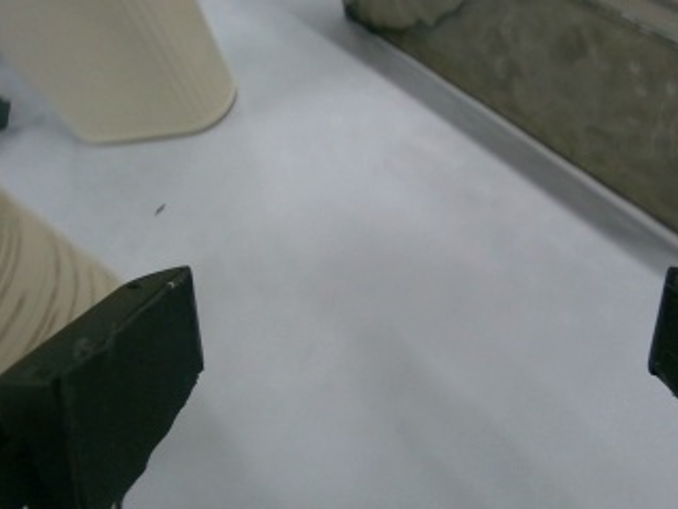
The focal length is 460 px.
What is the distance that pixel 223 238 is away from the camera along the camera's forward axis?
0.750ft

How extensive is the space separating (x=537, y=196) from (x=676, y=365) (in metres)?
0.144

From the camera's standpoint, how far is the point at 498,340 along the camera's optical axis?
0.593 feet

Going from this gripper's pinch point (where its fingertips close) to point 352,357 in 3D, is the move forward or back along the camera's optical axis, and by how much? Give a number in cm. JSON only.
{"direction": "forward", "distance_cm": 7.8}

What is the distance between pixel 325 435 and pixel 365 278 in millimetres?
67

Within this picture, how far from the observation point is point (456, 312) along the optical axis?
0.189 m

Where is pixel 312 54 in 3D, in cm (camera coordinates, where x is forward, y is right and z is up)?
(28.6, -1.6, 12.3)

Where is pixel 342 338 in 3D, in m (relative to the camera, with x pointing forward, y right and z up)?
(0.193, 0.002, -0.035)

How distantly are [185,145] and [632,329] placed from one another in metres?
0.240

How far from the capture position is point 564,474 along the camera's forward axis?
0.154m

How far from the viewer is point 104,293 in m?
0.156

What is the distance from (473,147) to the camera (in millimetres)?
230

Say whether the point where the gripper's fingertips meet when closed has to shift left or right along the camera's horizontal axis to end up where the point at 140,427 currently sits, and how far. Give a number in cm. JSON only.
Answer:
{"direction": "left", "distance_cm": 5.0}

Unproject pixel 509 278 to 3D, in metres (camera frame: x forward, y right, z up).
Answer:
(0.193, 0.074, -0.011)

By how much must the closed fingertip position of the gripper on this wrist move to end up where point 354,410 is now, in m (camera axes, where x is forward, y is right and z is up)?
(0.067, -0.013, -0.052)

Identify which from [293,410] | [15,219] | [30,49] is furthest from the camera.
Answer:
[30,49]

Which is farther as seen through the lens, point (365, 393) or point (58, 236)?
point (365, 393)

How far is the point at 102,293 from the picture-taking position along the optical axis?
0.155 meters

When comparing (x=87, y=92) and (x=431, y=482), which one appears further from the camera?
(x=87, y=92)

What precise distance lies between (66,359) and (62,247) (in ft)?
0.313

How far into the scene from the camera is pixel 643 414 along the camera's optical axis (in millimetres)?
158

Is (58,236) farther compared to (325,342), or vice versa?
(325,342)

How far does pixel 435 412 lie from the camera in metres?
0.172

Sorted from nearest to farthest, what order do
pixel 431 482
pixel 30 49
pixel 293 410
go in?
pixel 431 482
pixel 293 410
pixel 30 49

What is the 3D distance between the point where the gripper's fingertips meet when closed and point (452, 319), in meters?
0.084

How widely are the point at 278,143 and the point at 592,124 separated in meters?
0.155

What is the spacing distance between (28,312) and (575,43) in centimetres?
19.9
